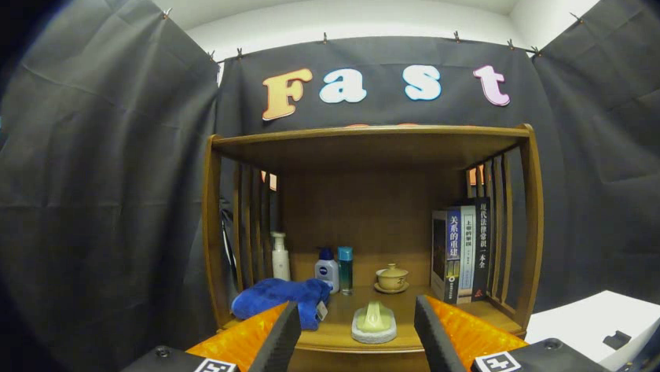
How far is the wordless square black-and-white marker located at column 214, row 370 away from the books located at column 462, row 253 (m)? Just the number.

0.544

Which is the far one, the wordless square black-and-white marker located at column 214, row 370 or the books located at column 462, row 253?

books

Estimate the camera's range to the lidded cup located at column 390, row 278. Give it in m. Just the number.

0.595

For this image, determine the depth of the point at column 173, row 154. Give it in m. Just the number.

1.033

